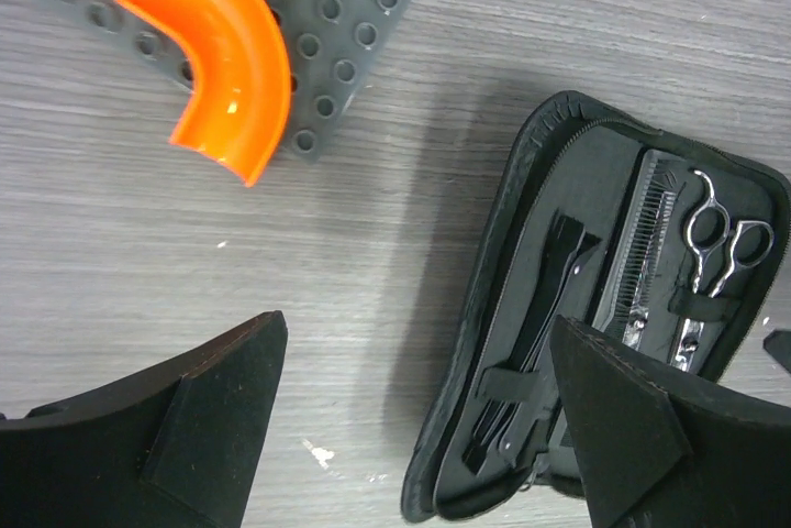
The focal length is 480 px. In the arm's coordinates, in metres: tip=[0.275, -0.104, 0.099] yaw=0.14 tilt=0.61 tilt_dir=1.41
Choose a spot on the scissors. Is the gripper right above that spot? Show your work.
Scissors: pixel (724, 242)
Going straight down, the gripper lands at: (382, 254)
Offset right in the picture ~ 0.183 m
Offset up in the picture ~ -0.001 m
Picture right, in the arm's axes = (cos(yaw), sin(yaw)) = (cos(0.14), sin(0.14)) = (0.990, 0.140)
Picture up, in the arm's axes = (-sin(yaw), cos(yaw)) = (-0.140, 0.990)
Move = offset right * picture right + offset up * picture up = 0.183 * (0.990, 0.140) + (-0.001) * (-0.140, 0.990) = (0.181, 0.025) m
New position = tip + move = (0.275, -0.104) + (0.181, 0.025) = (0.456, -0.079) m
Distance to move = sqrt(0.181**2 + 0.025**2) = 0.183 m
Lined up (within 0.02 m)? 0.183 >= 0.02, so no
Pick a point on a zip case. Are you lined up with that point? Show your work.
Zip case: pixel (636, 233)
Going straight down, the gripper lands at: (382, 254)
Offset right in the picture ~ 0.128 m
Offset up in the picture ~ 0.006 m
Picture right, in the arm's axes = (cos(yaw), sin(yaw)) = (cos(0.14), sin(0.14)) = (0.990, 0.140)
Picture up, in the arm's axes = (-sin(yaw), cos(yaw)) = (-0.140, 0.990)
Move = offset right * picture right + offset up * picture up = 0.128 * (0.990, 0.140) + 0.006 * (-0.140, 0.990) = (0.126, 0.024) m
New position = tip + move = (0.275, -0.104) + (0.126, 0.024) = (0.401, -0.080) m
Distance to move = sqrt(0.126**2 + 0.024**2) = 0.128 m
Lined up (within 0.02 m)? 0.128 >= 0.02, so no
